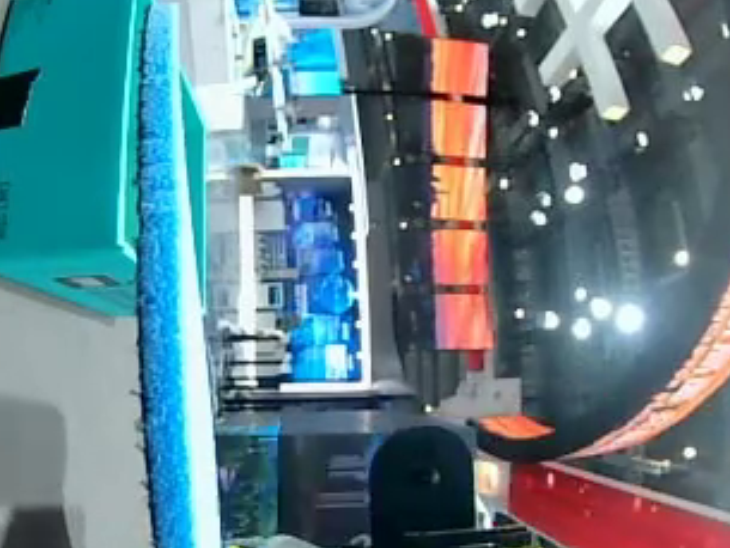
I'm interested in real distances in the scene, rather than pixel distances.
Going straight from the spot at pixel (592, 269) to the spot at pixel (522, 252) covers 4 feet.
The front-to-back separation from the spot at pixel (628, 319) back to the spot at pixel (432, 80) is 7 feet.
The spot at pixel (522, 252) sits 23 feet from the camera.
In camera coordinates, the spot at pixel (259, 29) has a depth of 18 feet.
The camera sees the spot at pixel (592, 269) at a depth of 19 feet.
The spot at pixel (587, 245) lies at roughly 19 feet from the camera.
